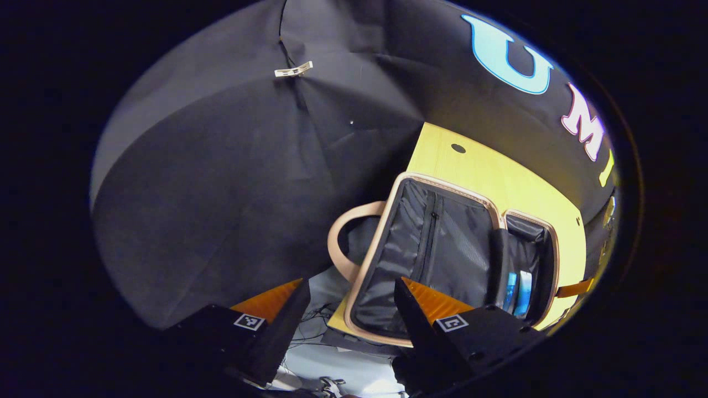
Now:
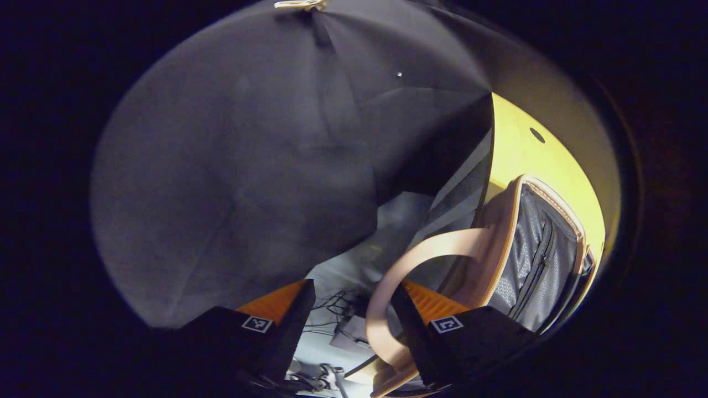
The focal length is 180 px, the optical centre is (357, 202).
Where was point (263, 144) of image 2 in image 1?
[268, 175]
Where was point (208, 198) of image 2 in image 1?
[227, 209]
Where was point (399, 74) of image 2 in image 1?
[351, 122]
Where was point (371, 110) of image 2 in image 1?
[333, 152]
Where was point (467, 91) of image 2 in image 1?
[404, 126]
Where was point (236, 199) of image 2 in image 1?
[246, 211]
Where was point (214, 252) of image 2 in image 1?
[222, 255]
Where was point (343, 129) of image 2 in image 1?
[315, 166]
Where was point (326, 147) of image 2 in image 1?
[305, 178]
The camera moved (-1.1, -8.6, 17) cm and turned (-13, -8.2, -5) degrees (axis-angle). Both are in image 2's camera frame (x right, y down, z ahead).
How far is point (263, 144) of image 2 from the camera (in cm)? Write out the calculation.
In image 1: (268, 175)
Lens distortion: too large to triangulate
Depth: about 23.1 cm
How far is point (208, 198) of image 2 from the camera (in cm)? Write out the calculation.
In image 1: (227, 209)
Lens distortion: too large to triangulate
Depth: about 22.7 cm
